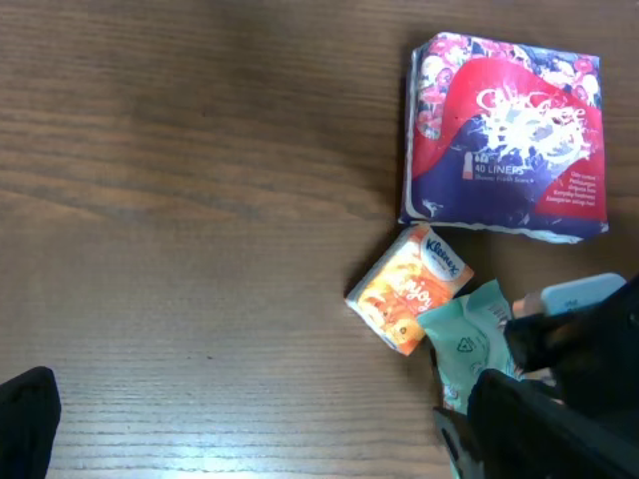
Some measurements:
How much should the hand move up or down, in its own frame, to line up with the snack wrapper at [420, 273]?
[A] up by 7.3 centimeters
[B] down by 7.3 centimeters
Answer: B
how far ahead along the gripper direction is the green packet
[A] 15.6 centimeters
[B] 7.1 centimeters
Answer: A
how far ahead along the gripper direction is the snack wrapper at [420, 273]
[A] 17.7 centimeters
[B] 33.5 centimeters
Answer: A
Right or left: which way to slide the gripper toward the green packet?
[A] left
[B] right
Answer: B
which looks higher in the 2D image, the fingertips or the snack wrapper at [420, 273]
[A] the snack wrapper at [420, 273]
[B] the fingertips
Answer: A
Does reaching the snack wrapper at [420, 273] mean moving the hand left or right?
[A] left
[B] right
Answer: B
